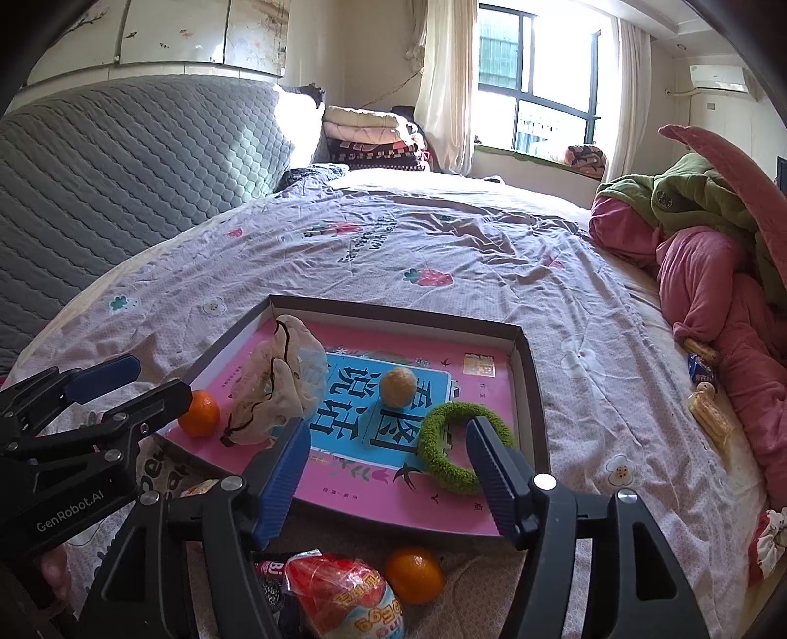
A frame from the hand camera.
- The walnut width? Reply in plain English.
- The walnut is approximately 3.1 centimeters in width.
- Which is further off, the walnut or the crumpled plastic bag? Reply in plain English.
- Between the walnut and the crumpled plastic bag, the greater distance from the camera belongs to the walnut.
- How far does the camera sit from the red snack packet? Reply in plain English.
- The red snack packet has a depth from the camera of 10.0 centimeters.
- What is the distance between the camera and the shallow grey box? Reply in plain English.
- The shallow grey box sits 23.0 centimeters from the camera.
